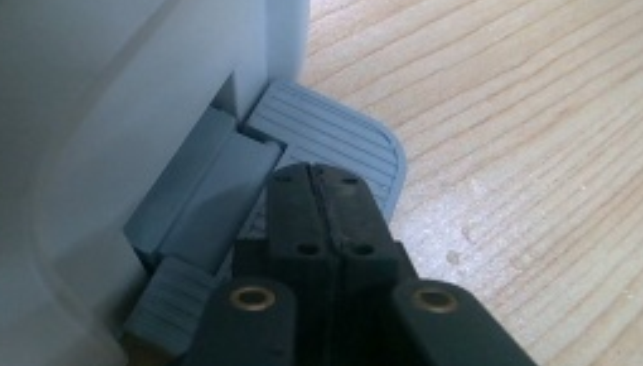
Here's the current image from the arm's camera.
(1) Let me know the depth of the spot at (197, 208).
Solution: approx. 10.6 centimetres
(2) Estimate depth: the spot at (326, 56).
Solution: approx. 16.2 centimetres
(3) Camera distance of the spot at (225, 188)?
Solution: approx. 10.8 centimetres
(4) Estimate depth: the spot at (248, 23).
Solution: approx. 10.5 centimetres
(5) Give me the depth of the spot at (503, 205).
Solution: approx. 13.9 centimetres
